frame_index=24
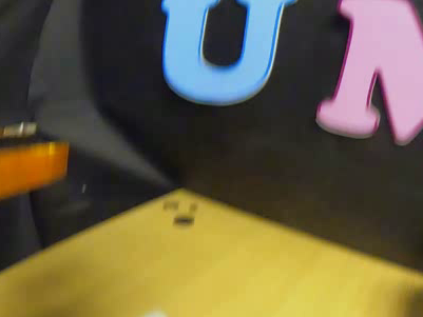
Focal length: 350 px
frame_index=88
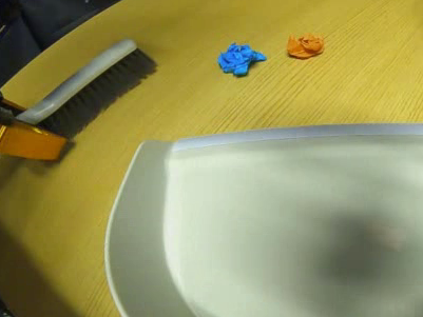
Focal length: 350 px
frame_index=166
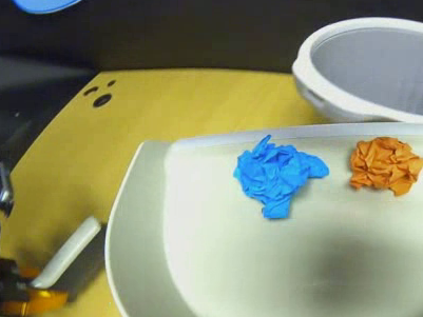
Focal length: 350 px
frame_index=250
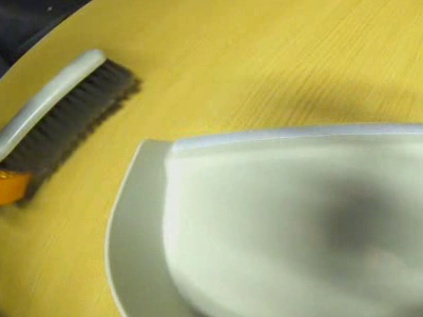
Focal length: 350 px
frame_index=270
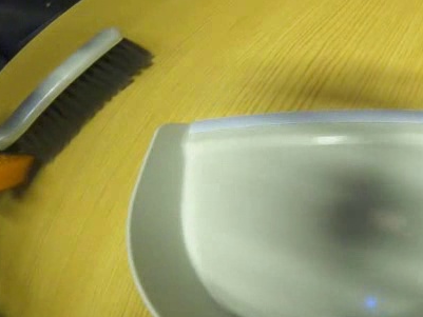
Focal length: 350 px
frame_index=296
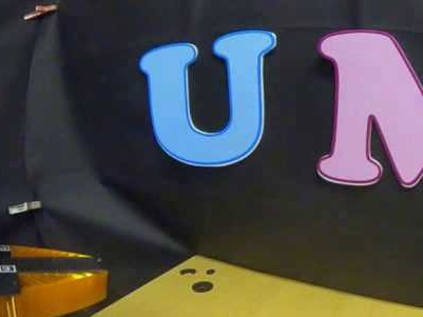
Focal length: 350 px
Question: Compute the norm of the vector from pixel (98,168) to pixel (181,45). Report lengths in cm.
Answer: roughly 39.5 centimeters

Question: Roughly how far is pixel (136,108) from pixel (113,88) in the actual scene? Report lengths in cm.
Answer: Roughly 9.6 centimeters in a straight line.

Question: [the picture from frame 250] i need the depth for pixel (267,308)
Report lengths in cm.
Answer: Estimated at 14.7 centimeters.

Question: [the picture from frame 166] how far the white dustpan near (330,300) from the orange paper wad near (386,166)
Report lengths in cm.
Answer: About 8.3 centimeters, straight-line.

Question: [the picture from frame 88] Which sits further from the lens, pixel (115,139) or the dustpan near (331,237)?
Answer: Pixel (115,139) is further away.

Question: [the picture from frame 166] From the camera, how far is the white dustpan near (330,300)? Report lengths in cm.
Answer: 13.8 centimeters.

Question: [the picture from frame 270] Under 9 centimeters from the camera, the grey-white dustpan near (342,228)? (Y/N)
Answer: N

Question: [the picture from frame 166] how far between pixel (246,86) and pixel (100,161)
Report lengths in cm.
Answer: It's about 23.3 centimeters.

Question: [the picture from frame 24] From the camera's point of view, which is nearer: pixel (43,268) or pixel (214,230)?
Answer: Should be pixel (43,268).

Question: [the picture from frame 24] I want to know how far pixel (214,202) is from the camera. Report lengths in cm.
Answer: Its depth is about 85.5 centimeters.

